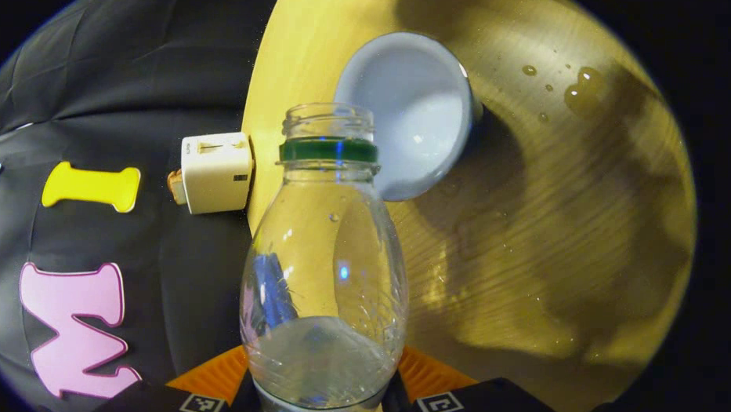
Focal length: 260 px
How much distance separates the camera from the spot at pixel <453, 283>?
13.7 cm
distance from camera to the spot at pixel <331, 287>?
6.7 cm
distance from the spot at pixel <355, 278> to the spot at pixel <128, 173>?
71.1 cm
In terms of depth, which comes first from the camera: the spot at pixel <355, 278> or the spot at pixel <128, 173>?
the spot at pixel <355, 278>
